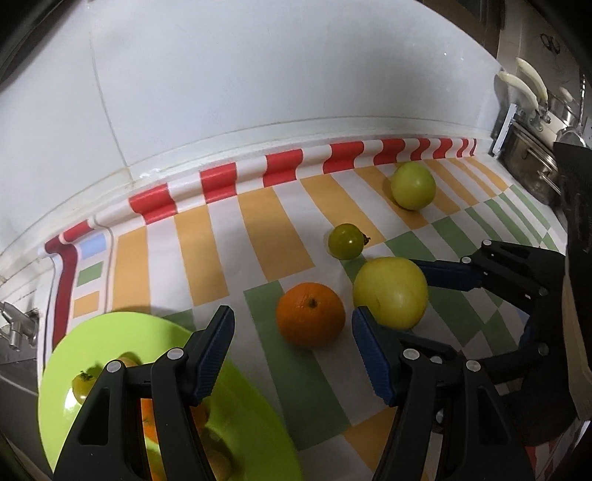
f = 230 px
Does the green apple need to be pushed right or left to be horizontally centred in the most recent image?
left
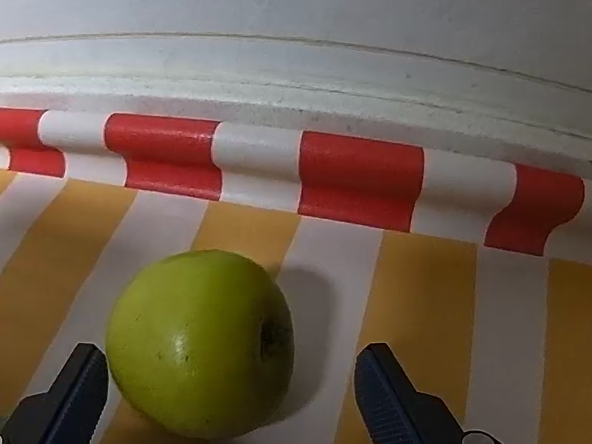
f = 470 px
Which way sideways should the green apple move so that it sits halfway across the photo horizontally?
right
